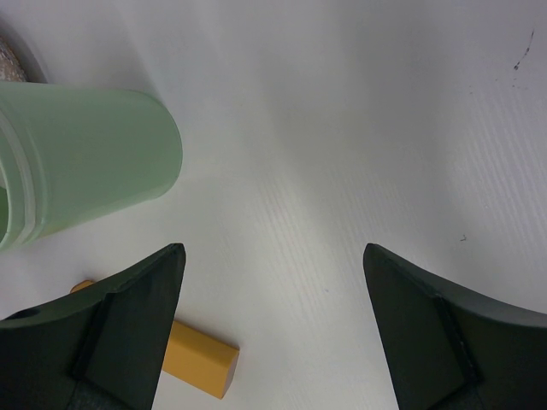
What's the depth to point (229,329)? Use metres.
Roughly 0.343 metres.

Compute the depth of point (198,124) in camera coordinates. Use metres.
I'd say 0.295 metres.

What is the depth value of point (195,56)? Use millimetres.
280 millimetres or so.

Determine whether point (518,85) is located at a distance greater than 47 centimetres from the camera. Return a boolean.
False

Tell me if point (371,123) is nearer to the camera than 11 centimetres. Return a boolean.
False

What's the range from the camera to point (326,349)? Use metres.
Depth: 0.313 metres.

